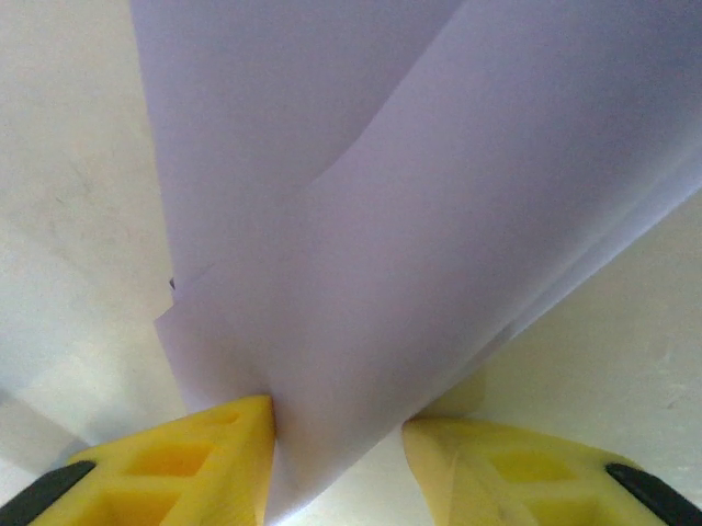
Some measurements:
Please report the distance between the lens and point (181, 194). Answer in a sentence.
I'd say 2.8 inches.

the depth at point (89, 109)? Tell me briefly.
Roughly 2.4 inches.

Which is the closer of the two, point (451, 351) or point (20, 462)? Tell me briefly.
Point (451, 351), I think.

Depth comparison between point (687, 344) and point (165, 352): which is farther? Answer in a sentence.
Point (165, 352) is further.

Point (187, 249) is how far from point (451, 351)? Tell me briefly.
roughly 1.9 inches

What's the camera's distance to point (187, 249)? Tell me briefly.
3.0 inches.

